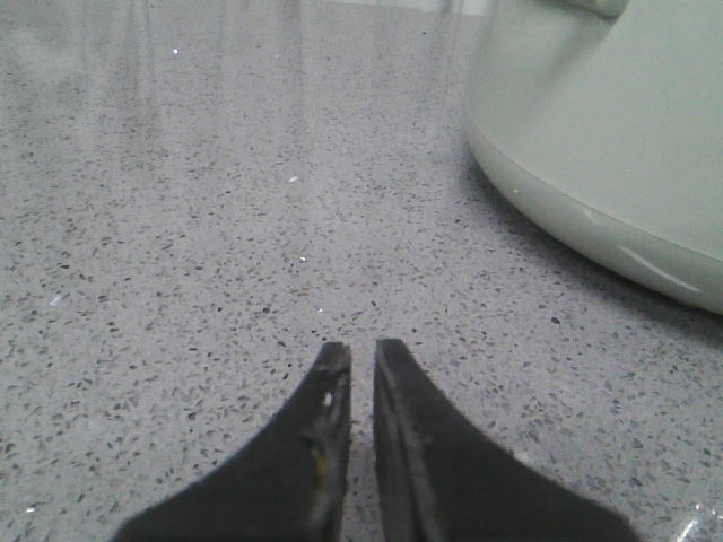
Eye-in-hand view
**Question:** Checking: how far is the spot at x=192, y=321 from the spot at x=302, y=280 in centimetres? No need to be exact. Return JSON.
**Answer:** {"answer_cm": 4}

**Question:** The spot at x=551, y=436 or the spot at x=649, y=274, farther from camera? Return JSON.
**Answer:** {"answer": "spot at x=649, y=274"}

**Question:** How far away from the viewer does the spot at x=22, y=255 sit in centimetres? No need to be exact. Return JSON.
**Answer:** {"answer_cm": 21}

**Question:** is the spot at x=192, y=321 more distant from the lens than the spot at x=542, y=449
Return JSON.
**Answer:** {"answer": true}

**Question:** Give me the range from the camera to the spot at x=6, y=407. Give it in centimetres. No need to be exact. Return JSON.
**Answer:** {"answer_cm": 15}

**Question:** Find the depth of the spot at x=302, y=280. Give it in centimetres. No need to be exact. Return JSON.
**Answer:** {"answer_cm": 21}

